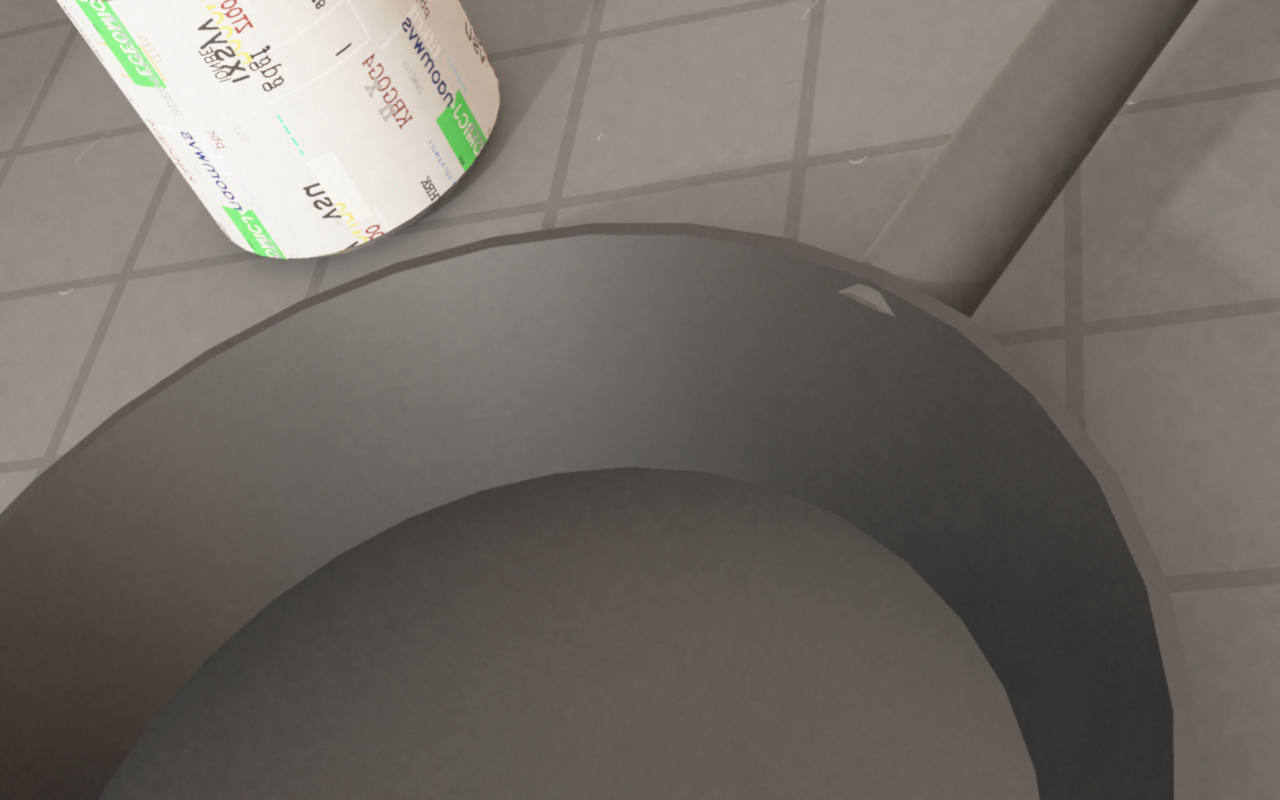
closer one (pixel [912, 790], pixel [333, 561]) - Pixel [912, 790].
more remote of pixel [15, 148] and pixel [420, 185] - Pixel [15, 148].
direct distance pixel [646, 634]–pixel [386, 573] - 0.061 metres.
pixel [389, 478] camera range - 0.379 metres.
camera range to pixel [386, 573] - 0.374 metres.
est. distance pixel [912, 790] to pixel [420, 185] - 0.200 metres.
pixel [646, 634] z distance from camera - 0.341 metres.
